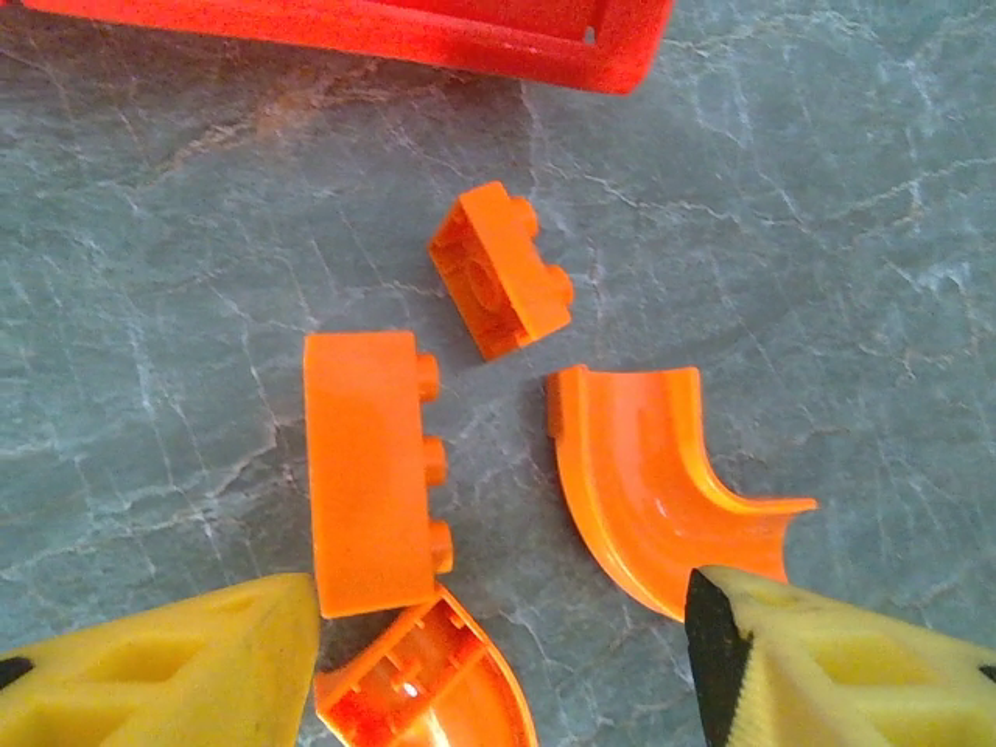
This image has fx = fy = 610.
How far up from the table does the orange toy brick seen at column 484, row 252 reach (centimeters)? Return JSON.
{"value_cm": 3}
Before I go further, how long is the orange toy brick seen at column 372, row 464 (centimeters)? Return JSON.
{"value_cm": 5}
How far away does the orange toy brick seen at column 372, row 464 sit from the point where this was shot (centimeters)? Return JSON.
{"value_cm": 11}
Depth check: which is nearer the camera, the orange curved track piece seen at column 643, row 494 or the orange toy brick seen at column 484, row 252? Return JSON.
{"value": "orange toy brick"}
